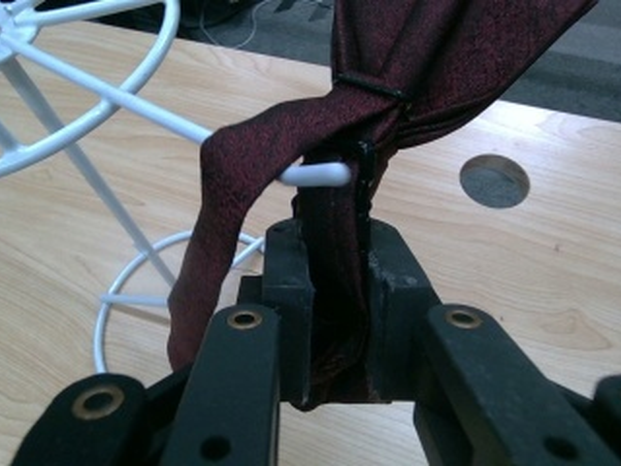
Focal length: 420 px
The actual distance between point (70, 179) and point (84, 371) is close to 0.166 meters.
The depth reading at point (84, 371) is 0.263 meters.
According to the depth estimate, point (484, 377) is 0.058 meters from the camera.
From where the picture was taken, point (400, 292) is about 0.077 meters away.
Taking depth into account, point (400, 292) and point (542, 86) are 1.443 meters apart.
